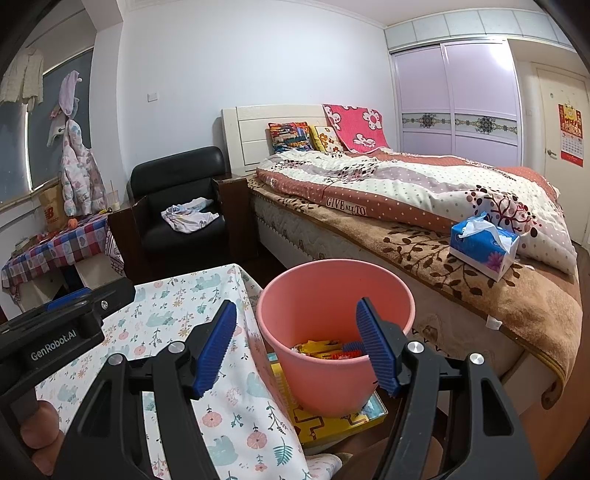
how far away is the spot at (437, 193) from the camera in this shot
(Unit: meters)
0.498 m.
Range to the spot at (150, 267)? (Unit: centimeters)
Depth: 119.8 cm.
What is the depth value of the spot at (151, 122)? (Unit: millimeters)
Roughly 1450 mm.
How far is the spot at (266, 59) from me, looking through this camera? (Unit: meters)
The depth is 1.676 m.
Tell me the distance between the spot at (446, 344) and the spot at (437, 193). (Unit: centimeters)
The distance is about 37.3 cm.
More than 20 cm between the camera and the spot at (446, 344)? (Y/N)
Y
